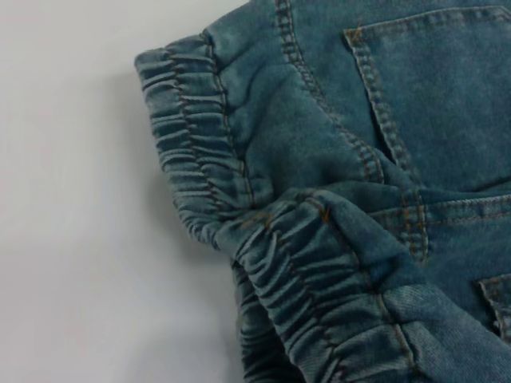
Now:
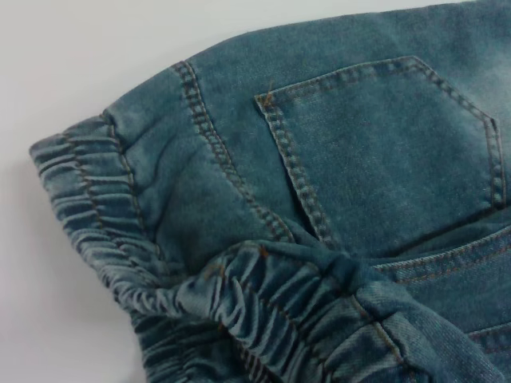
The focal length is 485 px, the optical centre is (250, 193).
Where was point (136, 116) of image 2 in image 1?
[232, 38]
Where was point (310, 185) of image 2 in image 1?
[393, 121]
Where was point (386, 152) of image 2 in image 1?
[469, 96]
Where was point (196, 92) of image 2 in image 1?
[288, 21]
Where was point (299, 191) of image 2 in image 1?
[382, 126]
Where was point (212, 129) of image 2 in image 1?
[301, 60]
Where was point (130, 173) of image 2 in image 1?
[223, 93]
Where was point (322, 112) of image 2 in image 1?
[409, 52]
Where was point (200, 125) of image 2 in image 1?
[289, 55]
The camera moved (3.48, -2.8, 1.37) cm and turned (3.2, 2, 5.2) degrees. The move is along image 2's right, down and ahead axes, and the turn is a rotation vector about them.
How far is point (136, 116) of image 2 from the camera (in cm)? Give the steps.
Match in image 1: (232, 38)
Lens distortion: small
Without the rotation = (232, 38) rotated by (-3.2, -2, -5.2) degrees = (203, 70)
Shift in x = 203 - 136 = 67 px
Pixels from centre = 203 - 250 = -47 px
Depth = (focal length × move right - pixels from centre × move ahead) / shift = (485 × 3.48 - (-47) × 1.37) / 67 = (1687.8 - (-64.39)) / 67 = 1752.19 / 67 = 26.2 cm
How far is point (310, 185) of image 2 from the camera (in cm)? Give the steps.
Match in image 1: (393, 121)
Lens distortion: small
Without the rotation = (393, 121) rotated by (-3.2, -2, -5.2) degrees = (368, 137)
Shift in x = 368 - 310 = 58 px
Pixels from centre = 368 - 250 = 118 px
Depth = (focal length × move right - pixels from centre × move ahead) / shift = (485 × 3.48 - 118 × 1.37) / 58 = (1687.8 - 161.66) / 58 = 1526.14 / 58 = 26.3 cm
